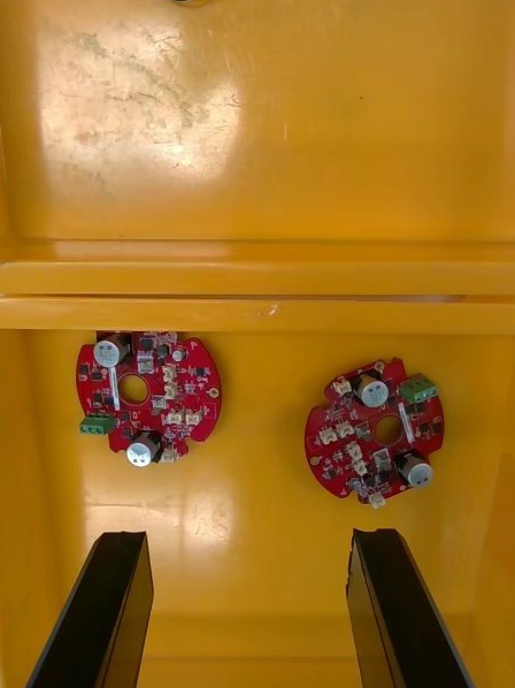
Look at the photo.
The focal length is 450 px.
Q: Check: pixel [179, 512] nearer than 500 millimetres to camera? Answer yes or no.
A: Yes.
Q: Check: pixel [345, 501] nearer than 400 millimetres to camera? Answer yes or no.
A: Yes.
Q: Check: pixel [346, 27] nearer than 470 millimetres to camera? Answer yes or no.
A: Yes.
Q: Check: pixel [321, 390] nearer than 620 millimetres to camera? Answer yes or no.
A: Yes.
